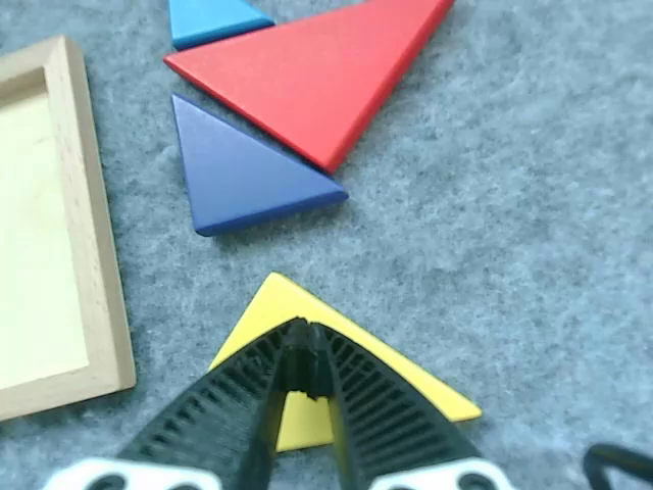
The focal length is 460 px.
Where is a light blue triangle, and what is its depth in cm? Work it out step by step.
Pixel: (211, 17)
Edges: (169, 25), (273, 25)
Apparent size = 273 - 169 = 104 px
Actual size ~ 3.4 cm
Depth = focal length * actual size / apparent size = 460 * 3.4 / 104 = 15.0 cm
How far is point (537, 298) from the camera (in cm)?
12.7
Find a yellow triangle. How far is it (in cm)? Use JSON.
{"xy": [278, 302], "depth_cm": 13.1}
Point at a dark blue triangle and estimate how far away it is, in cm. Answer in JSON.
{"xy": [241, 170], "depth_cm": 13.7}
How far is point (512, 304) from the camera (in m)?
0.127
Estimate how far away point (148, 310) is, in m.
0.145
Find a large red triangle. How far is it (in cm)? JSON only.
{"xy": [321, 68], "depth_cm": 13.6}
